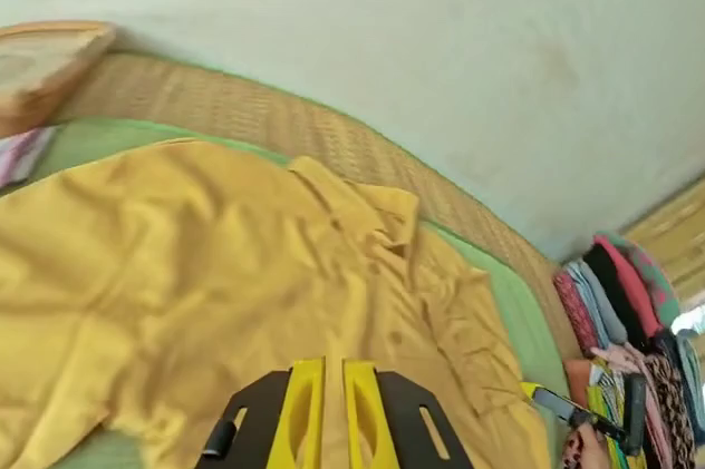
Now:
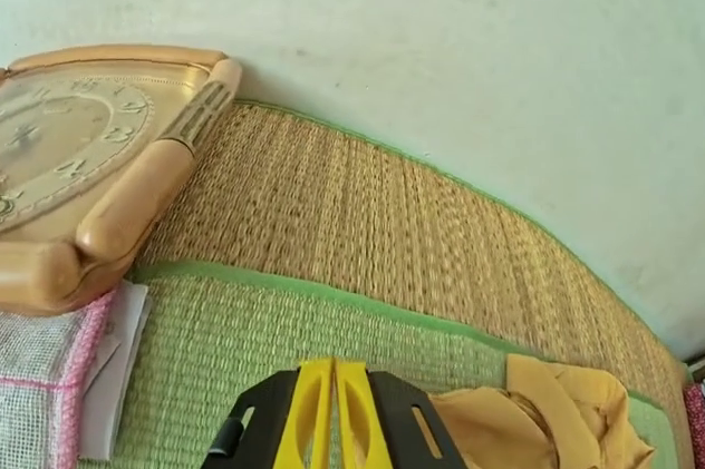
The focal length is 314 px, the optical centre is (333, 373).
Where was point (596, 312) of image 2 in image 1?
[409, 174]
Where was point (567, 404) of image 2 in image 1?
[326, 171]
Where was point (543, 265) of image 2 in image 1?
[346, 136]
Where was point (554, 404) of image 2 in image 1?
[313, 170]
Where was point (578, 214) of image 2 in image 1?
[384, 105]
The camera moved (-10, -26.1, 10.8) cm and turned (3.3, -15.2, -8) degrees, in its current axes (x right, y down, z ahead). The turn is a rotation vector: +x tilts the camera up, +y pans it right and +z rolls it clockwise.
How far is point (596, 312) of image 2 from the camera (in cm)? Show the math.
Match in image 1: (409, 174)
Lens distortion: too large to triangulate
Estimated depth ≈ 45.4 cm
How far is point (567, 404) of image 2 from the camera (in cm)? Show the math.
Match in image 1: (326, 171)
Lens distortion: too large to triangulate
Estimated depth ≈ 24.9 cm
